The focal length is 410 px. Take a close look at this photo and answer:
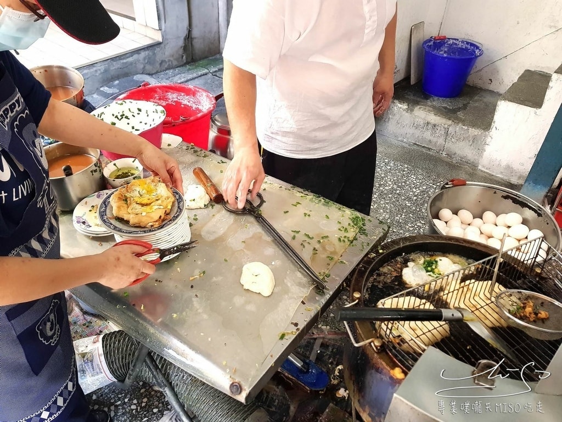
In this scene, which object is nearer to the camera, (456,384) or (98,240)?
(456,384)

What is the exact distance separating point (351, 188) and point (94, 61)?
3.31 metres

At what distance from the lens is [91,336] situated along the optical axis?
2.14 meters

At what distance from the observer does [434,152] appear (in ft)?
13.5

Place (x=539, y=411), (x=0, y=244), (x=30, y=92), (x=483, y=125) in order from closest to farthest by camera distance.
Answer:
(x=539, y=411) < (x=0, y=244) < (x=30, y=92) < (x=483, y=125)

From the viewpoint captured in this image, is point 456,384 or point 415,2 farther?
point 415,2

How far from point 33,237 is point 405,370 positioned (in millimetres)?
1211

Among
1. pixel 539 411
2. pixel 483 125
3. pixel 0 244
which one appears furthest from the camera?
pixel 483 125

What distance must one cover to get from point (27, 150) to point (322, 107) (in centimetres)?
117

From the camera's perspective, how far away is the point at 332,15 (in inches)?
63.5

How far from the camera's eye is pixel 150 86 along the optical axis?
2.84 m

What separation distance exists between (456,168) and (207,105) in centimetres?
246

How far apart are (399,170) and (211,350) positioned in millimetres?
3082

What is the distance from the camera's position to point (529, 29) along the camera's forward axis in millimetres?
3916

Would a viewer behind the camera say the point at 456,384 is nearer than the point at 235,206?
Yes

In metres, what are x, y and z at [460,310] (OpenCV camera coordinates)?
(0.53, 0.29, 1.20)

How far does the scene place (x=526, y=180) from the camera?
10.6ft

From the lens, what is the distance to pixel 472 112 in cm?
402

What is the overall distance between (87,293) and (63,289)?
0.26 meters

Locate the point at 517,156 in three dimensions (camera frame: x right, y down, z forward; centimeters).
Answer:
(207, -48, 356)

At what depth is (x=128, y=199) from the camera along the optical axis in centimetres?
141

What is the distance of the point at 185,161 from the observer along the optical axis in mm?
1935

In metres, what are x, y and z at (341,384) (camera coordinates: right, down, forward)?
(0.31, 0.88, 2.07)
